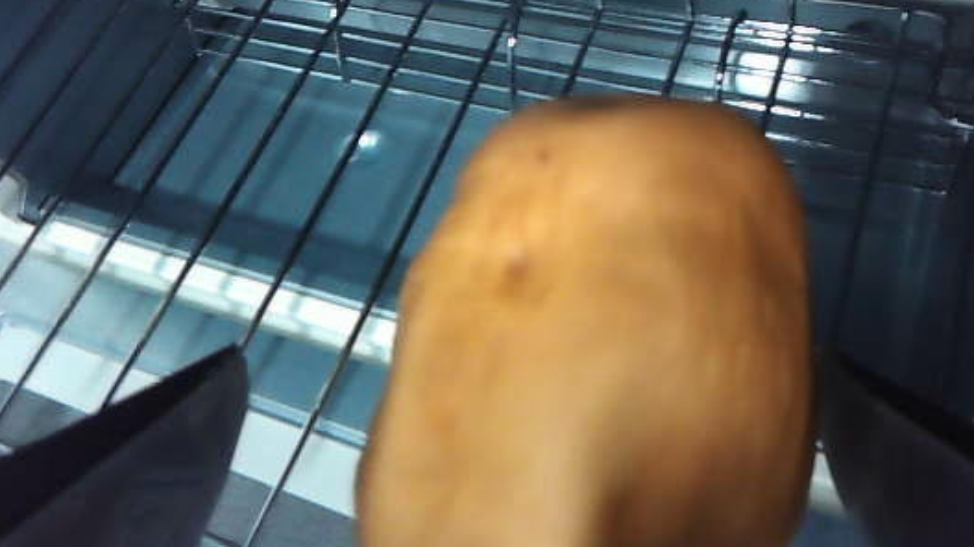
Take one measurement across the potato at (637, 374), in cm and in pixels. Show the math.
Physical size ≈ 5.3 cm
Opposite edges: (390, 374), (815, 374)
Size in the image = 815 - 390 = 425 px
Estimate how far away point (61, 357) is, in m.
0.223
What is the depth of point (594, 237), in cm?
9.6
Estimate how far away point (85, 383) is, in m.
0.220
